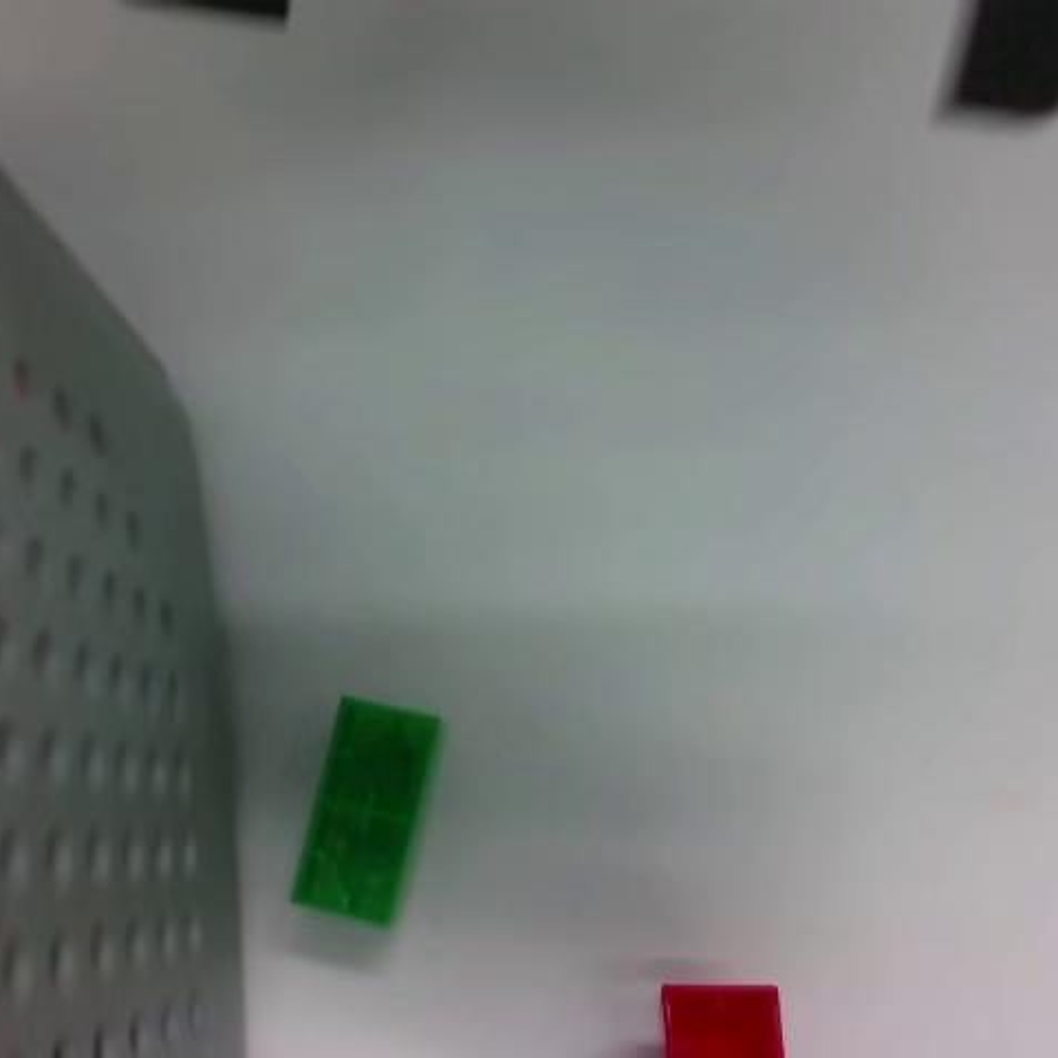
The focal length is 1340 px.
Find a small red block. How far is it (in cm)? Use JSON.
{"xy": [713, 1019], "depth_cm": 18.6}
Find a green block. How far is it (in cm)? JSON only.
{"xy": [378, 770], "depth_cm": 20.1}
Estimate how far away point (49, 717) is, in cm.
13.8
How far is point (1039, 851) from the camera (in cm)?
19.4
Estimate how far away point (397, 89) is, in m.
0.23
